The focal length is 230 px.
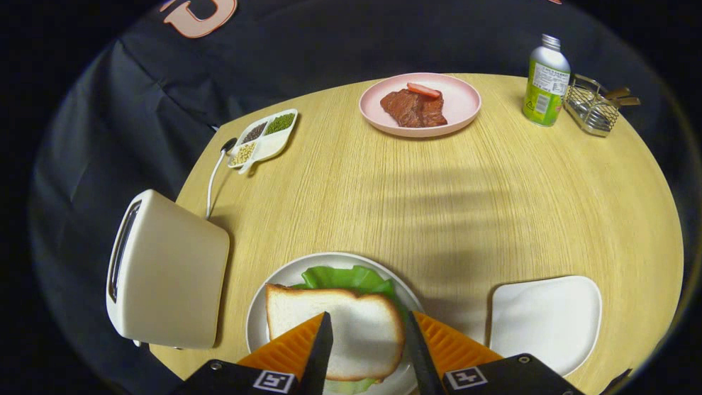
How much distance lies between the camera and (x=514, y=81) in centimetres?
38.7

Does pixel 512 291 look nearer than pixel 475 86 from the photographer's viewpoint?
Yes

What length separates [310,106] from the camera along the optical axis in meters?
0.530

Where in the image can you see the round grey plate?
(262,313)

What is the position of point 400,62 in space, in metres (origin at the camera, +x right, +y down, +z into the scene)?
(0.120, -0.417, 0.507)

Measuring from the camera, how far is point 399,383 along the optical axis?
0.148 meters

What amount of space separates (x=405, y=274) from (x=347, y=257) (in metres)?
0.067

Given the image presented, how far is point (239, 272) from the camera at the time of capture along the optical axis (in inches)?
11.79

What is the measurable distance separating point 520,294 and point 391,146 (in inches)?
11.43

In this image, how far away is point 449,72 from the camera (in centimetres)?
49.1

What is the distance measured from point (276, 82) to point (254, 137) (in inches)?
13.77

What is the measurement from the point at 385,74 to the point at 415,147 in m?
0.384

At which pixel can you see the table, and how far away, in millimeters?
[460,193], 264 millimeters

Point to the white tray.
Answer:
(545, 320)

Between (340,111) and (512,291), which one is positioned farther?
(340,111)

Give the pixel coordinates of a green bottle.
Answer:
(547, 81)

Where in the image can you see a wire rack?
[591, 104]

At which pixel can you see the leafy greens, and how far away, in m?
[350,278], 0.219 m

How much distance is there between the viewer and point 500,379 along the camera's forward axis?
1.74 inches

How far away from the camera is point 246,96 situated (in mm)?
769

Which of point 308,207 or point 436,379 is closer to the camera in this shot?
point 436,379

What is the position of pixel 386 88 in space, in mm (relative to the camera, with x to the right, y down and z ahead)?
(67, -263, 432)

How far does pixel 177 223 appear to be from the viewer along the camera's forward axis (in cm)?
23.4
